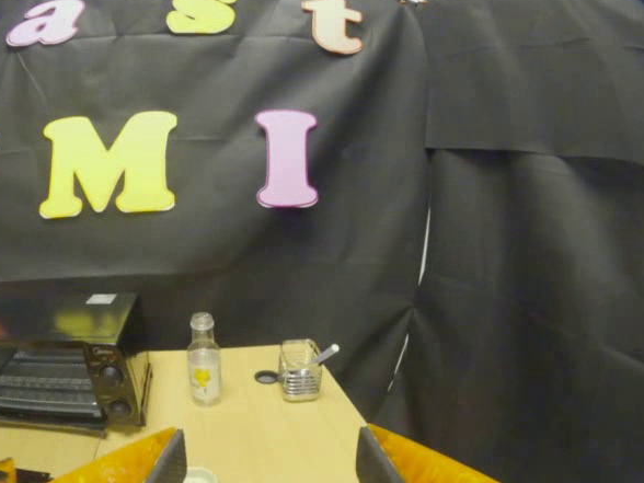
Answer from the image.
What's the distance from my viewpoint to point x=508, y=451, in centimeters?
Close to 64.8 cm.

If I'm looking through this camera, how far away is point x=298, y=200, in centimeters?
92.7 cm, roughly.

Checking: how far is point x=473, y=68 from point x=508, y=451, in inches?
That's roughly 46.8 in.

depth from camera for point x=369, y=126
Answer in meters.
That's 0.995 m.

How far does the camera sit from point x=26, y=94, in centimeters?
Roughly 59.7 cm from the viewpoint.

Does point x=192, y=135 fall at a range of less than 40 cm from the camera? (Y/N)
N.

